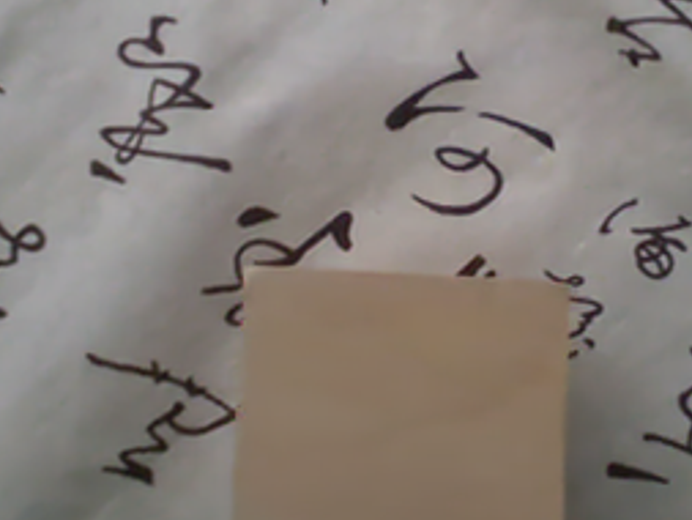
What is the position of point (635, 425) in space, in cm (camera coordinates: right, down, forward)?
(6.6, 3.8, 27.9)

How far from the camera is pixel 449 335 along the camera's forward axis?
18.5cm

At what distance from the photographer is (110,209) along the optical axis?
28.2cm

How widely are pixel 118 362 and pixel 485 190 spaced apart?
0.091 metres

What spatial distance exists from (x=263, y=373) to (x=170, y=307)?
3.86 inches

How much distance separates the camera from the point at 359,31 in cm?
28.6

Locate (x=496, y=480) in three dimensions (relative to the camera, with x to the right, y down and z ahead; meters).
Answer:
(0.022, 0.033, 0.182)

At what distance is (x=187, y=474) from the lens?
27.7 cm

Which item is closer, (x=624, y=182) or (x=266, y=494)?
(x=266, y=494)

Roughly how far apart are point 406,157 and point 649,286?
64 mm

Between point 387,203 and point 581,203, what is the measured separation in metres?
0.045

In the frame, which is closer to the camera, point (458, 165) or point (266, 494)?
point (266, 494)

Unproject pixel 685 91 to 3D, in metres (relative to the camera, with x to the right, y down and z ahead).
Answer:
(0.079, -0.039, 0.284)

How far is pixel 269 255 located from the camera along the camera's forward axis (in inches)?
11.09

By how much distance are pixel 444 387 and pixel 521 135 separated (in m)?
0.114

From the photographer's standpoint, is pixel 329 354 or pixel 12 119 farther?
pixel 12 119

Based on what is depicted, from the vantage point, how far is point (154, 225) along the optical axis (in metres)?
0.282

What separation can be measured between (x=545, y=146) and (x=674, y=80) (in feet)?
0.112

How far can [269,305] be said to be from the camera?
18.8 cm

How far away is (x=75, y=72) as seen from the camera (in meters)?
0.285

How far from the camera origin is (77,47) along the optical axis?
0.285 m
